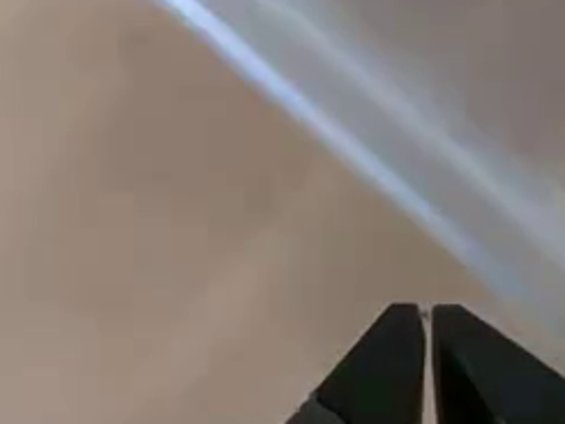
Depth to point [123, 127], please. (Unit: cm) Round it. Close to 16 centimeters.
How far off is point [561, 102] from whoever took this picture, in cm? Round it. Looks like 14 centimeters.
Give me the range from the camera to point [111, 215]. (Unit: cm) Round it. 16 centimeters, roughly.
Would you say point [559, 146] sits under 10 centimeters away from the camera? No
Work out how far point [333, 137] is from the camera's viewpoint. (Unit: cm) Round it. That's 15 centimeters.
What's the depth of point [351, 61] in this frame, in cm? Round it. About 15 centimeters.
